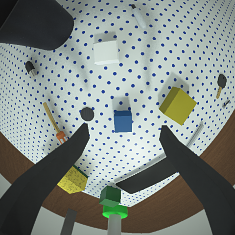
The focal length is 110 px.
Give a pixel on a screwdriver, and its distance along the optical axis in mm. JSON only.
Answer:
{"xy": [59, 134], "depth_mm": 170}

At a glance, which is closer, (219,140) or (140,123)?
(140,123)

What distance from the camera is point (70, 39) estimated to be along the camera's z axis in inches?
5.02

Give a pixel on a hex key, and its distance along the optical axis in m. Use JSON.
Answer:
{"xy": [195, 136], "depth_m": 0.166}

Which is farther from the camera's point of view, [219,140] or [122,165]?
[219,140]

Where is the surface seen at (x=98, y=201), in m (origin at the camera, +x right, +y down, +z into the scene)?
(-0.369, 1.498, 1.546)

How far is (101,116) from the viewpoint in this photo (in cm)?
17.0

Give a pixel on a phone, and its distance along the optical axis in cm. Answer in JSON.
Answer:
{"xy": [147, 176], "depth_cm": 20.4}

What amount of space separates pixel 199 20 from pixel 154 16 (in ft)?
0.279

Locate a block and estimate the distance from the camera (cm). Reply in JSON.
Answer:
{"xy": [123, 121], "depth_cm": 14.4}

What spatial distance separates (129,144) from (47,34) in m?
0.204

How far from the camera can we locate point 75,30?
0.122 metres

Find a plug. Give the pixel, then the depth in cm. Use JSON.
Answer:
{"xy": [139, 17], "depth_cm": 10.3}

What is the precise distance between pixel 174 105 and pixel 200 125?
0.290 feet

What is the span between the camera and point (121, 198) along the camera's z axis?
258mm

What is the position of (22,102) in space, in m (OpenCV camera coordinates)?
(-0.199, -0.031, 0.169)

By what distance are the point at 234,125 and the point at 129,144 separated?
1.728m

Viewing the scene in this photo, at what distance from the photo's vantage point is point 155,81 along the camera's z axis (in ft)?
0.477

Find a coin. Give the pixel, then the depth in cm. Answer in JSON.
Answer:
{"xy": [87, 114], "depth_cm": 16.7}

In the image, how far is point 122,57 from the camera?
136 millimetres

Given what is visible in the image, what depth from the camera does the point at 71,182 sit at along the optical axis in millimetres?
179

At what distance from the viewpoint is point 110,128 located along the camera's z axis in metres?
0.176

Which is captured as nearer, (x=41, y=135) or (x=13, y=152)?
(x=41, y=135)
